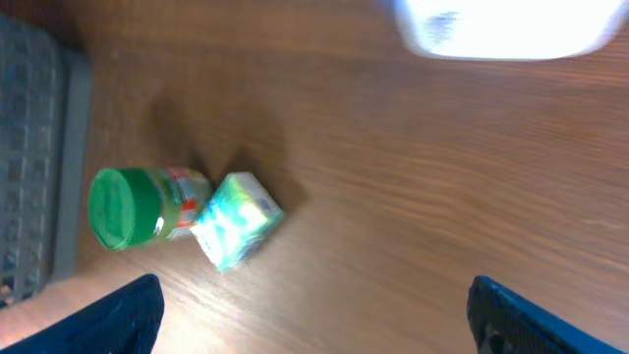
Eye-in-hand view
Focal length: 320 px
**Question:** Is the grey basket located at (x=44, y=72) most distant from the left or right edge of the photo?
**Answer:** right

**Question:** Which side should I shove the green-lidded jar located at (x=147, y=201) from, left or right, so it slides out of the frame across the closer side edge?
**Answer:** right

